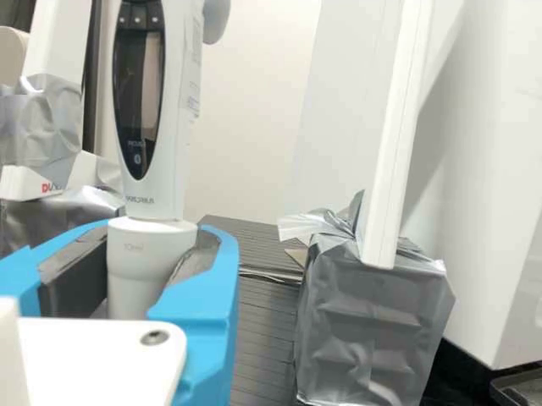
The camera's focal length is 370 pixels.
depth of the spot at pixel x=428, y=118
Approximately 33.2 centimeters
Quick one: depth of the spot at pixel x=428, y=163?
Approximately 33.0 centimeters
From the camera, how far is the spot at pixel x=154, y=197?
Approximately 11.1 centimeters
What distance is the spot at pixel x=146, y=19 from the camera at?
Approximately 9.9 centimeters
The spot at pixel x=225, y=147 vs the spot at pixel x=35, y=222: is the first one farther from the camera?
Yes
